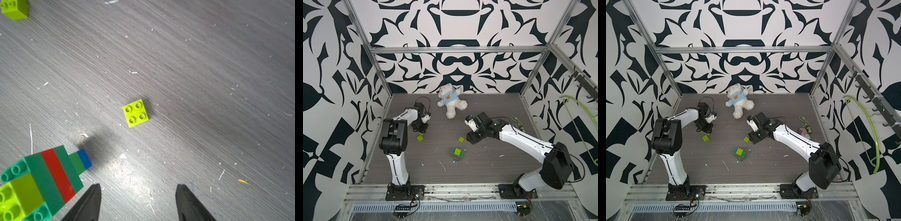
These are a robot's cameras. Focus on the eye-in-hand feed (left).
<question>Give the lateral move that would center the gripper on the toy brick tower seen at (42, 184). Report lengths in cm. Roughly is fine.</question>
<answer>Maybe 10 cm to the left.</answer>
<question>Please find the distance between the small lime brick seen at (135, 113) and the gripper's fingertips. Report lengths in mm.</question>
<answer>Around 113 mm to the small lime brick seen at (135, 113).</answer>
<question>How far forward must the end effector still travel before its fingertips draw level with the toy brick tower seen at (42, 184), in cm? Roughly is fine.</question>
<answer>The toy brick tower seen at (42, 184): 3 cm.</answer>
